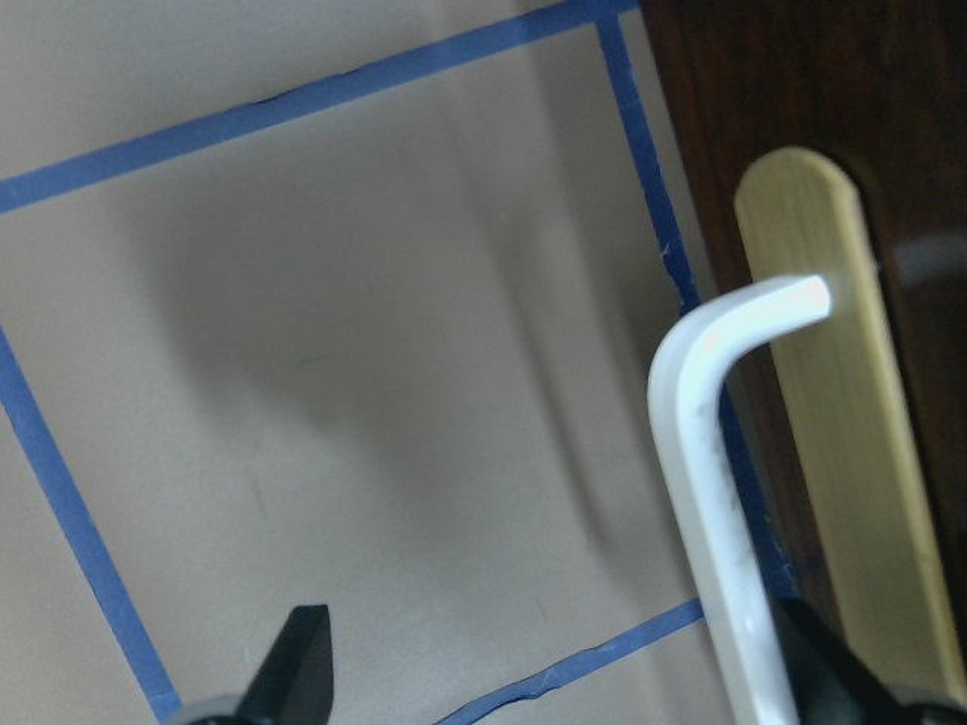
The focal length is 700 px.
### If I wanted my jaws lined up with the white bent handle at (716, 333), how far would I slide sideways in cm? No need to be exact. Digits only. Use signs: + is right.
+4

### Robot, how far up or down in your own frame do you need to shift to line up with the white bent handle at (716, 333) in cm? No need to be exact. Digits only. Use signs: + is down.
-7

